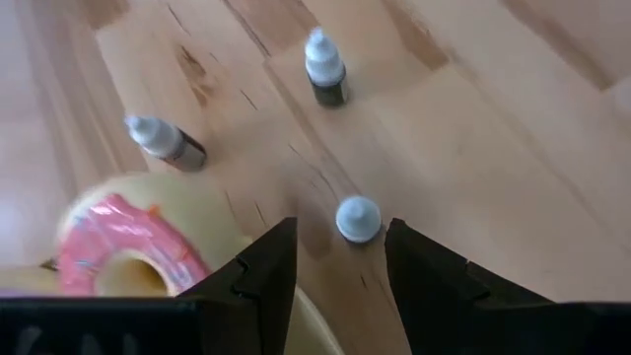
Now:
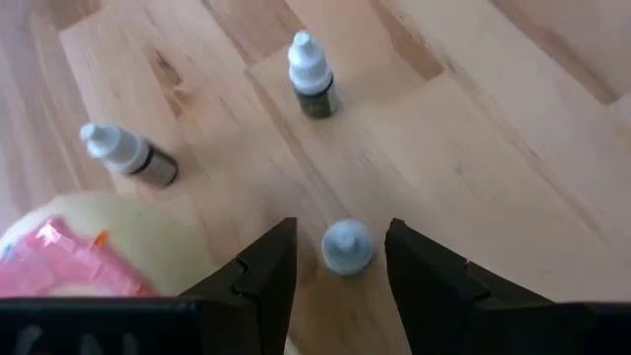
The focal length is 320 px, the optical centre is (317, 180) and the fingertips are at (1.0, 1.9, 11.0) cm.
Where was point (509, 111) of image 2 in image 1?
[509, 99]
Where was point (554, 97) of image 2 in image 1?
[553, 85]
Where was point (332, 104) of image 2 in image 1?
[345, 94]
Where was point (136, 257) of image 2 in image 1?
[182, 228]
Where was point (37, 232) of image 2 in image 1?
[100, 206]
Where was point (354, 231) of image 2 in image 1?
[363, 206]
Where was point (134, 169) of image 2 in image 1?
[171, 154]
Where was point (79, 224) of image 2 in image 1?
[134, 200]
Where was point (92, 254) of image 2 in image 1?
[146, 225]
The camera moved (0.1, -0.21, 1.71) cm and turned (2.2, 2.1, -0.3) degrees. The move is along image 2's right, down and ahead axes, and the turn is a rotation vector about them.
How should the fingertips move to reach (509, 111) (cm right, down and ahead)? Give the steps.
In image 1: (509, 99)
Lens distortion: small
Without the rotation = (509, 99) rotated by (-2.2, -2.1, 0.3) degrees = (492, 114)
Parallax in x = 492 - 509 = -17 px
Pixels from centre = 492 - 317 = 175 px
Depth = (focal length · move right - pixels from centre · move ahead) / parallax = (320 · 0.1 - 175 · 1.71) / (-17) = (32 - 299.25) / (-17) = -267.25 / (-17) = 15.7 cm
Right of the camera = (x - centre x) · depth / focal length = (509 - 317) · 15.7 / 320 = 9.4 cm
Down from the camera = (y - centre y) · depth / focal length = (111 - 180) · 15.7 / 320 = -3.4 cm
From the fingertips = (right, down, depth) - fingertips = (9.4, -3.4, 15.7) - (1.0, 1.9, 11.0) = (8.4, -5.3, 4.7) cm
Between the fingers? no
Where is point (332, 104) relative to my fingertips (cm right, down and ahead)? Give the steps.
In image 1: (345, 94)
Lens distortion: small
Without the rotation = (345, 94) rotated by (-2.2, -2.1, 0.3) degrees = (333, 107)
Parallax in y = 107 - 104 = 3 px, too small to triangulate
Depth ≈ 15.4 cm
Right of the camera = (x - centre x) · depth / focal length = (332 - 317) · 15.4 / 320 = 0.7 cm
Down from the camera = (y - centre y) · depth / focal length = (104 - 180) · 15.4 / 320 = -3.7 cm
From the fingertips = (right, down, depth) - fingertips = (0.7, -3.7, 15.4) - (1.0, 1.9, 11.0) = (-0.3, -5.6, 4.4) cm
Between the fingers? no
